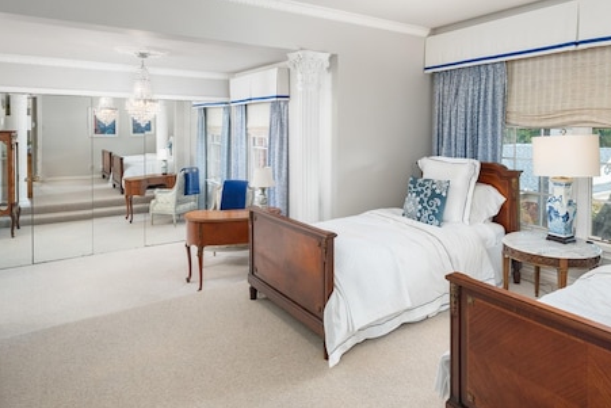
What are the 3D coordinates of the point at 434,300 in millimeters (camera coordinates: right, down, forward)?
(968, 720, 3562)

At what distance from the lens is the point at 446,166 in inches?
171

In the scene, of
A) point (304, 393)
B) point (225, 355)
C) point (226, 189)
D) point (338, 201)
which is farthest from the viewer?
point (226, 189)

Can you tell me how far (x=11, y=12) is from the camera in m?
3.31

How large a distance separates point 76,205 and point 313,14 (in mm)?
3658

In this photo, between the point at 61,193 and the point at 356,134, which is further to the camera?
the point at 61,193

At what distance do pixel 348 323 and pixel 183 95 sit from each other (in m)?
5.03

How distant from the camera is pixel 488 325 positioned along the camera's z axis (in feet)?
6.16

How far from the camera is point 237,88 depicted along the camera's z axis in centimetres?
699

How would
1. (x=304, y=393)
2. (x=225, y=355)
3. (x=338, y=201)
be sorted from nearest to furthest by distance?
(x=304, y=393) < (x=225, y=355) < (x=338, y=201)

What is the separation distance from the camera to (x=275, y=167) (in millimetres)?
6158

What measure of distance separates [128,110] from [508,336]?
567cm

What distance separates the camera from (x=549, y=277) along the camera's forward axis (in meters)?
4.10

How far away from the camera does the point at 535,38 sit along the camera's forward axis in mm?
3913

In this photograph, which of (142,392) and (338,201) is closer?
(142,392)

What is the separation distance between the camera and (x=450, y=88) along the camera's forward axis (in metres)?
4.86

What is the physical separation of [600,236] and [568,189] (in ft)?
2.49

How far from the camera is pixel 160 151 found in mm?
6472

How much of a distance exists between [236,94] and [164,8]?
3.27 meters

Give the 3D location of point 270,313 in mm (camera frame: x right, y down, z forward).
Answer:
(-268, 858, 3829)

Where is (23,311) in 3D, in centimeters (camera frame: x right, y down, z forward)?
(-224, 86, 409)

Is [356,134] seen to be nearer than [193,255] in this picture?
Yes

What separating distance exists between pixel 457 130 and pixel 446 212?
111 centimetres
